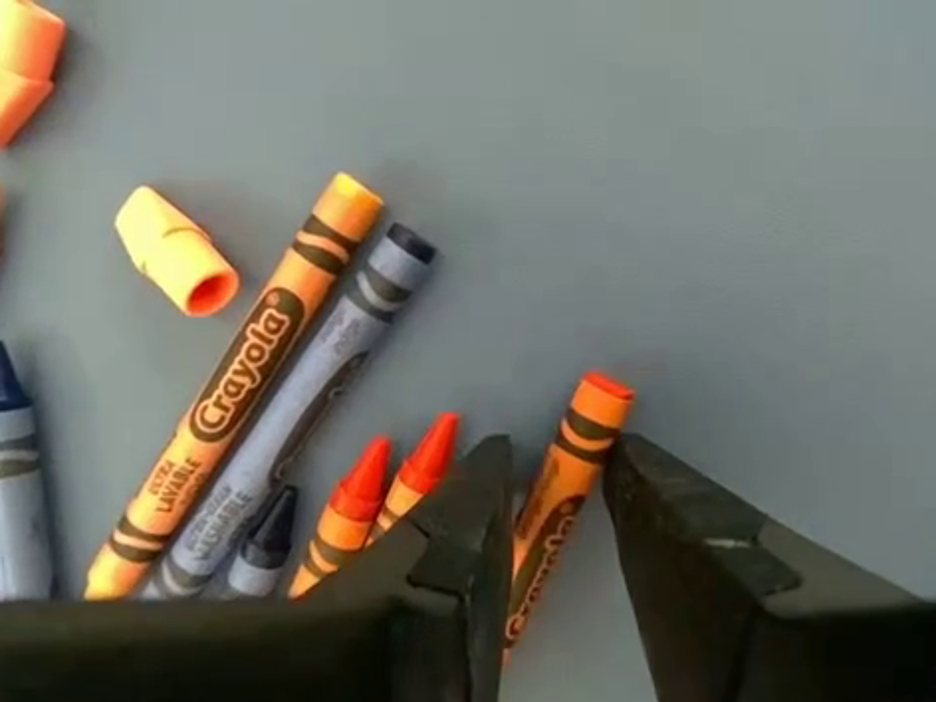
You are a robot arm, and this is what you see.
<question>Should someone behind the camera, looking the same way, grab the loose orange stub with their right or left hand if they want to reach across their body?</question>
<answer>right</answer>
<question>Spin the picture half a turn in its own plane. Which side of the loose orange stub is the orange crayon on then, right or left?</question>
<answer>left</answer>
